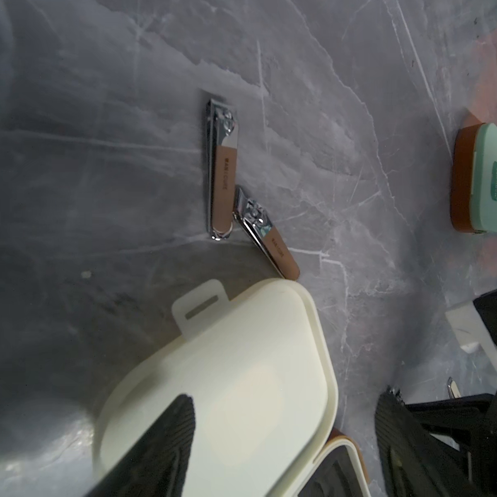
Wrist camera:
Suppose each object is pasted where the other one was. Is the small clipper near (249, 213) now to the left or right of the lid near (492, 162)? Format: JSON
Answer:
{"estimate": "right"}
The arm must reach the small clipper near (249, 213), starting from the lid near (492, 162); which direction across the image is that, left or right? Format: JSON
Answer:
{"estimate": "left"}
If an ultrasonic sensor beside the lens pinged both, which echo would return first: the lid near (492, 162) or the small clipper near (249, 213)? Format: JSON
Answer:
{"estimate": "the small clipper"}
Relative to the small clipper near (249, 213), does the lid near (492, 162) belong to the background or the foreground of the shot? Format: JSON
Answer:
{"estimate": "the background"}
